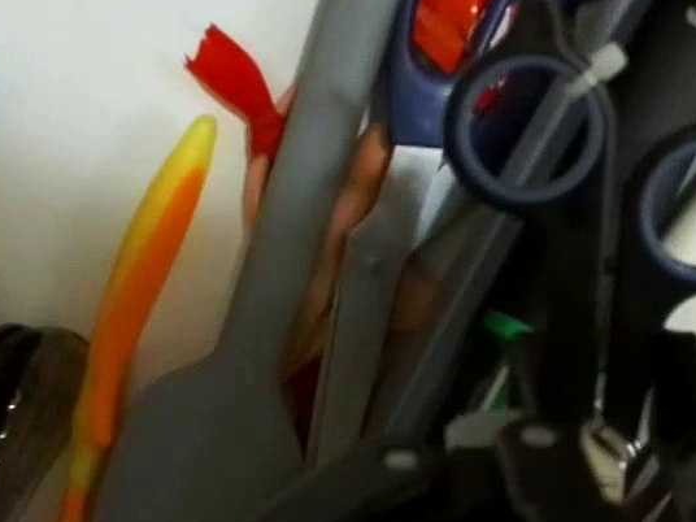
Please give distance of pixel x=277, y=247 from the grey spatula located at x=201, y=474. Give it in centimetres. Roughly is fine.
7 cm.
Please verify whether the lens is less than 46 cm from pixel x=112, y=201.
Yes.
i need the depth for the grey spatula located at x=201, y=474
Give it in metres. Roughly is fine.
0.27 m.
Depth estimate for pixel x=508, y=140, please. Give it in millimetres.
256 mm.
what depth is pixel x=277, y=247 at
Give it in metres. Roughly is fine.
0.27 m.
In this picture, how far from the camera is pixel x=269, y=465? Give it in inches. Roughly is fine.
11 in.
